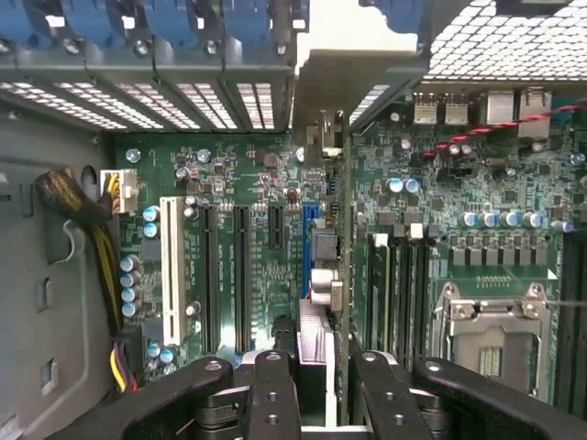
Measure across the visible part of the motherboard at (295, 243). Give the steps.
True size ≈ 27.2 cm
Endpoints: (120, 234), (560, 257)
Size in the image = √((560 - 120)² + (257 - 234)²) = 441 px
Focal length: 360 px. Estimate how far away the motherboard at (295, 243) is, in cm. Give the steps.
Depth = focal length · true size / size in the image = 360 · 27.2 / 441 = 22.2 cm
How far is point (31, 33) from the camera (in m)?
0.097
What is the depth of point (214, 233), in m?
0.214
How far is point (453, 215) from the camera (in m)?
0.220
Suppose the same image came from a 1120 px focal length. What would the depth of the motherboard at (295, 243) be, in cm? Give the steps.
Depth = focal length · true size / size in the image = 1120 · 27.2 / 441 = 69.1 cm
